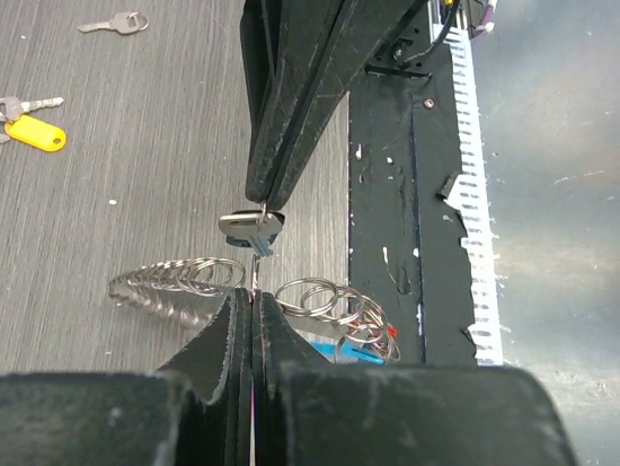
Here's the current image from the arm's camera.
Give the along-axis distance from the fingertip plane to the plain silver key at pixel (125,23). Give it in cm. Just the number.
32.1
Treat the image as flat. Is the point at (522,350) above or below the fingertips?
below
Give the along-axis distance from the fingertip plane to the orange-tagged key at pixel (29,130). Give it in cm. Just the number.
21.0
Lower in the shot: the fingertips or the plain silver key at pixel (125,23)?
the fingertips
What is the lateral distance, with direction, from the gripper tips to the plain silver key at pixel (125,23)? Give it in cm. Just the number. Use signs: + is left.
+11.4
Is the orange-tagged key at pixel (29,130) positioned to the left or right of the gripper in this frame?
left
